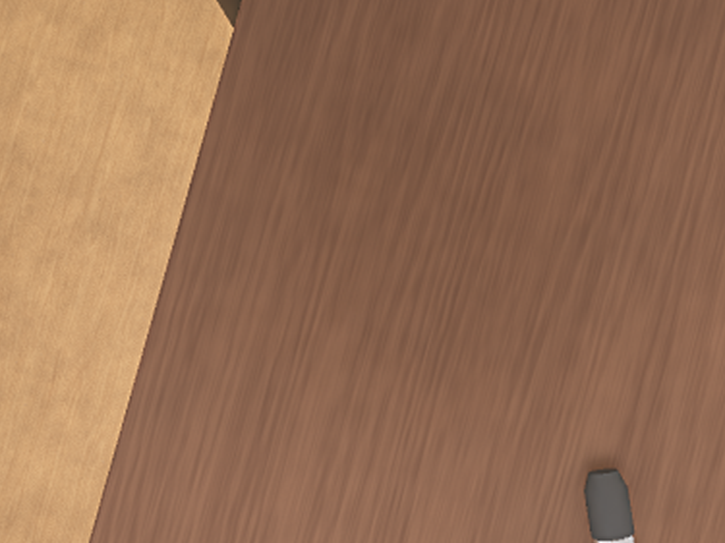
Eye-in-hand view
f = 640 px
How far does the camera sit from the plug at pixel [611, 526]?
(A) 389mm
(B) 196mm
(B)

Depth check: which is nearer the camera, the surface at [116, 174] or the surface at [534, 426]?
(A) the surface at [116, 174]
(B) the surface at [534, 426]
(B)

depth of the surface at [74, 252]
(A) 783mm
(B) 551mm
(C) 1112mm
(D) 1581mm
(C)

what is distance of the surface at [4, 352] to the camera
(A) 582mm
(B) 1102mm
(B)

What's the length of the vector from the surface at [534, 426] to the plug at pixel [611, 526]?
(A) 68mm
(B) 110mm
(C) 42mm
(D) 178mm
(C)

